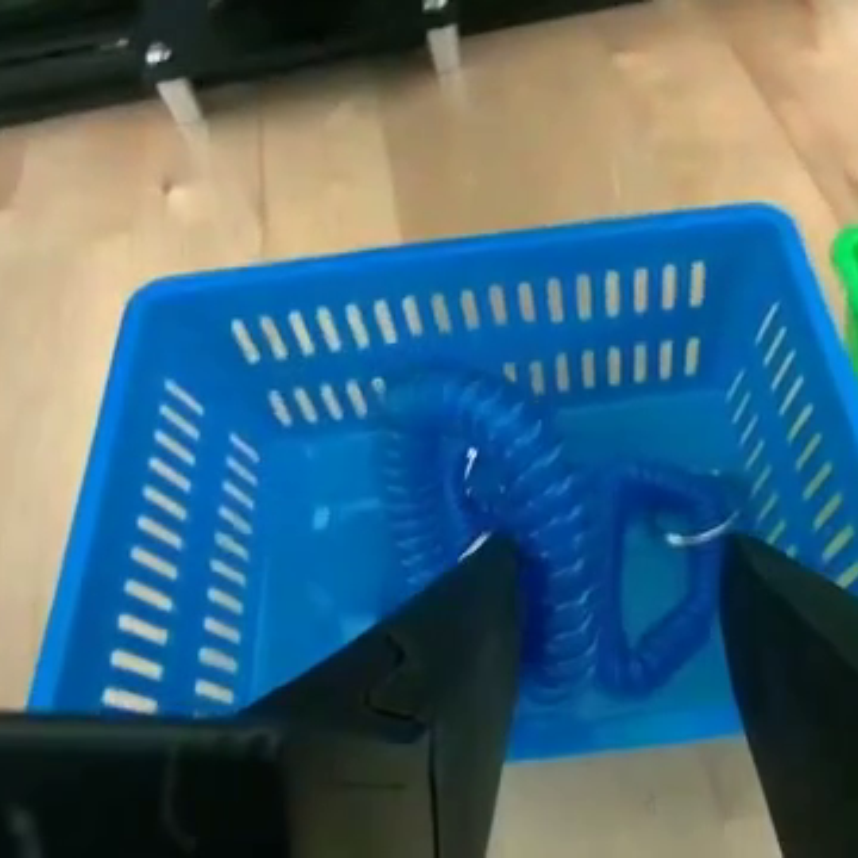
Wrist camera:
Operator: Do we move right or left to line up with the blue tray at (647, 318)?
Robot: To grasp the blue tray, the jaws have to slide right.
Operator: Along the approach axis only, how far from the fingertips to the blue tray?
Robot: Moving straight along its axis, the tool tip reaches the level of the blue tray after 3.8 inches.
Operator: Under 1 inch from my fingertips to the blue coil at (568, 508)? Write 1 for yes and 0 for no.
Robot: 1
